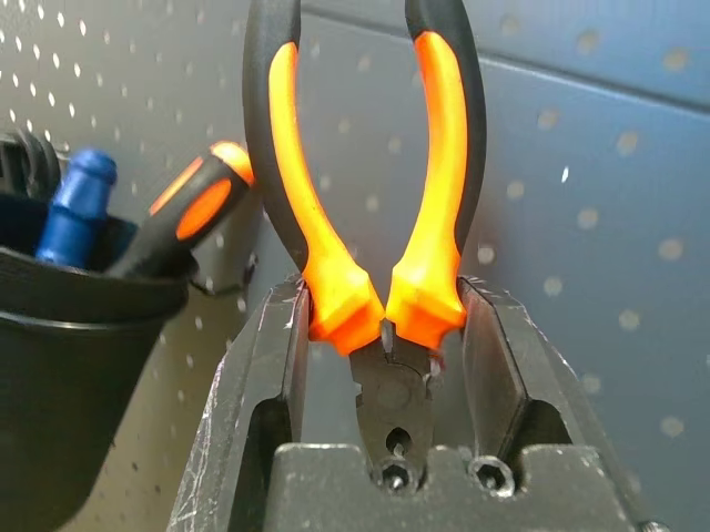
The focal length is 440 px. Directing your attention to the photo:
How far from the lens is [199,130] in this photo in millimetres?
220

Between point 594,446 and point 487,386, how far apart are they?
0.032 meters

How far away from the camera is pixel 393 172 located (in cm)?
17.1

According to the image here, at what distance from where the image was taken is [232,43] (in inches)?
8.02

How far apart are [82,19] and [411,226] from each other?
9.71 inches

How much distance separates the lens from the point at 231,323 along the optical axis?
225 mm

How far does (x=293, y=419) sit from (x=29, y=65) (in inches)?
13.33

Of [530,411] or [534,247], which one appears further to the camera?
[534,247]

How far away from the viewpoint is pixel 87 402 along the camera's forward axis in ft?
0.511

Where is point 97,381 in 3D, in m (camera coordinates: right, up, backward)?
(-0.088, -0.041, -0.154)

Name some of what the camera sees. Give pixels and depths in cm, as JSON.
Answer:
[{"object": "orange-and-black-handled pliers", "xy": [432, 144], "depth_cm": 11.9}]

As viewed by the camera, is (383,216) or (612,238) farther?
(383,216)

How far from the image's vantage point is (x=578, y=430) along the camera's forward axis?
0.264 feet

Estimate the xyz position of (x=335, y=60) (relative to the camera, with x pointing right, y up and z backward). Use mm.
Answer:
(-5, 85, -179)

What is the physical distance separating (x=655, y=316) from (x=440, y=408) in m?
0.082

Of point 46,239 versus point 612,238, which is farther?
point 46,239

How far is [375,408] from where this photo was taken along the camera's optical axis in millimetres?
132

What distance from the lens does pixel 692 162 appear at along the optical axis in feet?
0.404
